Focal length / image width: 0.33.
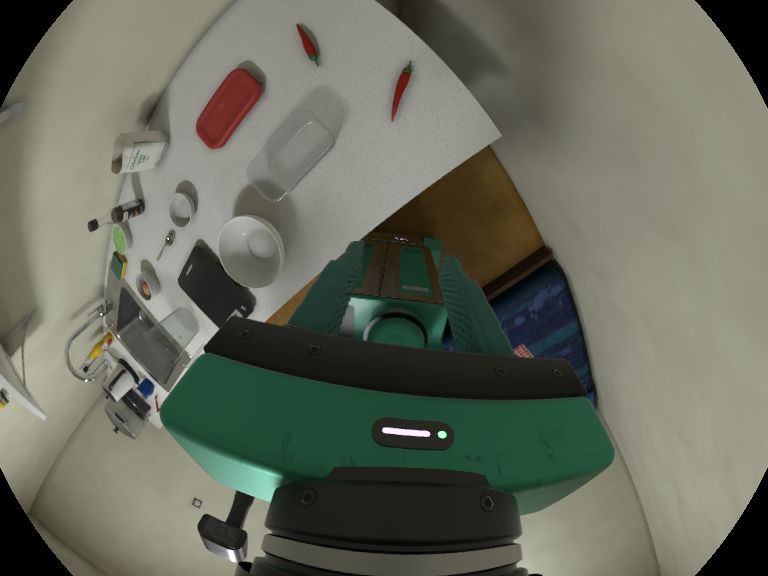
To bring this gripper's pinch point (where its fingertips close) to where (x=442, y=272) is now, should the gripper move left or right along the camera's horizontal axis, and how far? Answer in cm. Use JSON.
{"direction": "right", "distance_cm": 3.1}

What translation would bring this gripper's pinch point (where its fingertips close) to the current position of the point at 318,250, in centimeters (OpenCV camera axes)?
(-14.5, -5.3, 28.6)

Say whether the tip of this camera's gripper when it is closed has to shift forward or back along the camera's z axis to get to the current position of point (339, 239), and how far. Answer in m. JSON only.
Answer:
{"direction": "forward", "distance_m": 0.273}

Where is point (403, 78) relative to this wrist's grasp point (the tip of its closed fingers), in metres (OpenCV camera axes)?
(0.017, -0.319, 0.110)

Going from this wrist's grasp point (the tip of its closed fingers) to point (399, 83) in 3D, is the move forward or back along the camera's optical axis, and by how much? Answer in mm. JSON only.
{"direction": "forward", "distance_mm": 115}

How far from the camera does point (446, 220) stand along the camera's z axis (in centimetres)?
133.3

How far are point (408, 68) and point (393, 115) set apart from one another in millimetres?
92

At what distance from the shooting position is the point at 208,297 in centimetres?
55.1

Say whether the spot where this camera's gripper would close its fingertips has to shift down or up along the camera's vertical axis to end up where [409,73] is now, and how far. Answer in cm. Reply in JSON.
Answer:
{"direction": "up", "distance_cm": 33.1}

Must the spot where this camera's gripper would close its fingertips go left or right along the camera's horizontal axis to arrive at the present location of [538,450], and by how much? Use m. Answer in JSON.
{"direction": "right", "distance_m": 0.023}

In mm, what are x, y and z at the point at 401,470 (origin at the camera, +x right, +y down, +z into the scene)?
(3, 34, 39)

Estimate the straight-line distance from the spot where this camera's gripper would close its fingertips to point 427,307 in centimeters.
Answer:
50.5

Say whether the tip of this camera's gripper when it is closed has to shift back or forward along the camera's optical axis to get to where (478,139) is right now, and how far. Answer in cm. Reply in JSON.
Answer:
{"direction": "forward", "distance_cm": 16.5}

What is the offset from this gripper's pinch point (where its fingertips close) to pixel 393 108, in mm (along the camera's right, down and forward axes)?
(1, -274, 142)

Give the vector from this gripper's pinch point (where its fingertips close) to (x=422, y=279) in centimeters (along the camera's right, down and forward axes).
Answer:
(11.2, -0.7, 62.8)

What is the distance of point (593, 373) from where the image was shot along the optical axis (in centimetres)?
158.2

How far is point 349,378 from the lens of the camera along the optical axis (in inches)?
2.55

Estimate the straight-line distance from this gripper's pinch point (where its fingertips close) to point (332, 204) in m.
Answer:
0.296
